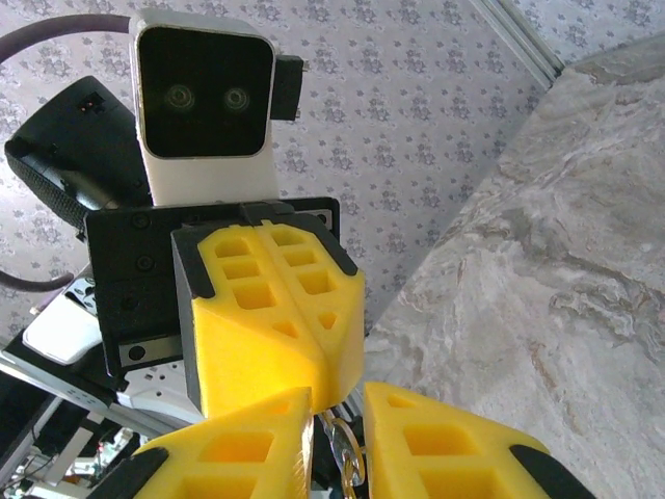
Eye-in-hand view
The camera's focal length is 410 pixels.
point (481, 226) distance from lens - 679 mm.
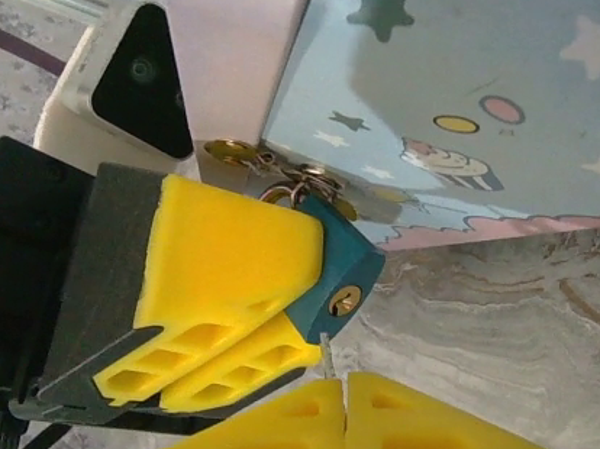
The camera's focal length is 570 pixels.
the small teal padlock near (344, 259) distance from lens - 118 mm.
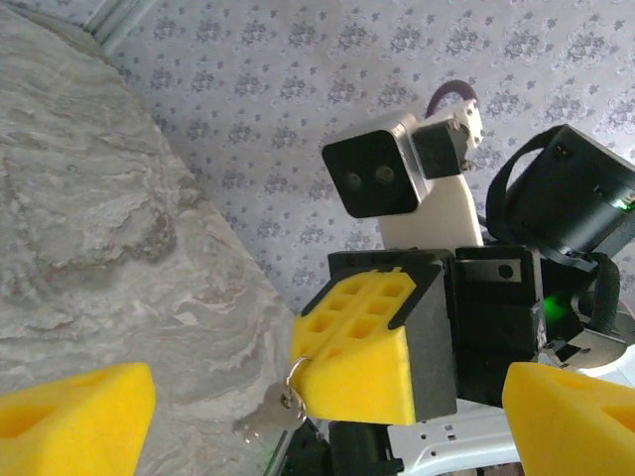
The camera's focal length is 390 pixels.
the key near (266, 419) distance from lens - 131 mm.
